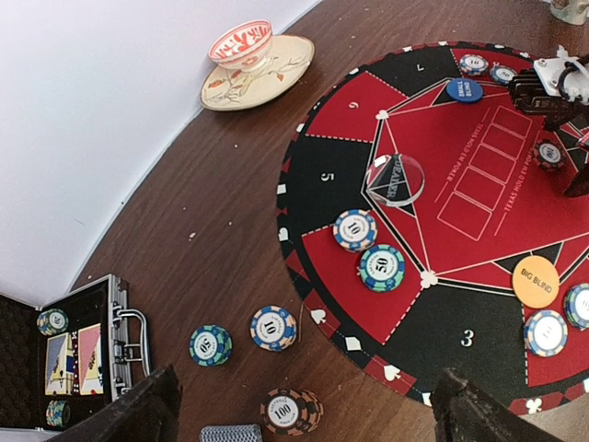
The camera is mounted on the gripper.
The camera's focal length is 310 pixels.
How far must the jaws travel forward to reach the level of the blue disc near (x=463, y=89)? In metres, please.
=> 0.313 m from the fingertips.
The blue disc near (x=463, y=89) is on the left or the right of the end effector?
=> For the blue disc near (x=463, y=89), it's right.
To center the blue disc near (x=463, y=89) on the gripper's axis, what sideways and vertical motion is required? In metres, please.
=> It's 0.199 m to the right and 0.113 m up in the gripper's frame.
